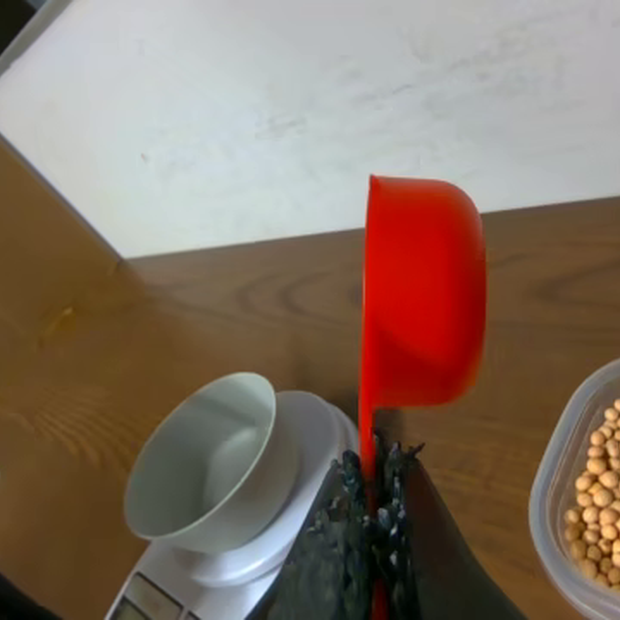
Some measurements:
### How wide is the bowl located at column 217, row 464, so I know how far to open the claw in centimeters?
10.7

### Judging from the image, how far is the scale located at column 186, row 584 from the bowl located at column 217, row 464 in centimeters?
8.0

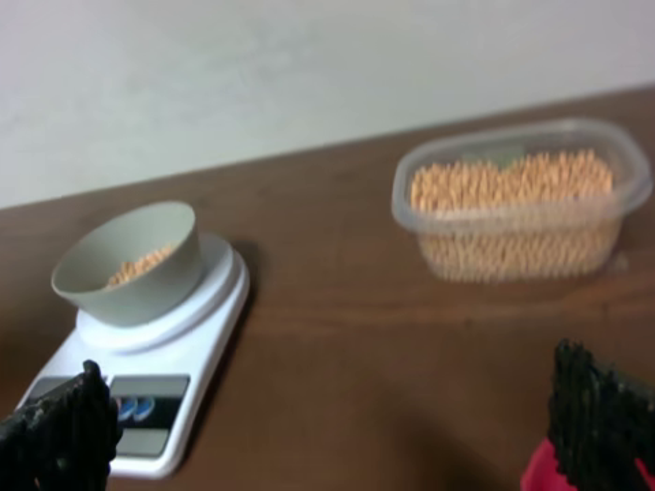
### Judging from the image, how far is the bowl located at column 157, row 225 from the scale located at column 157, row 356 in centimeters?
12.3

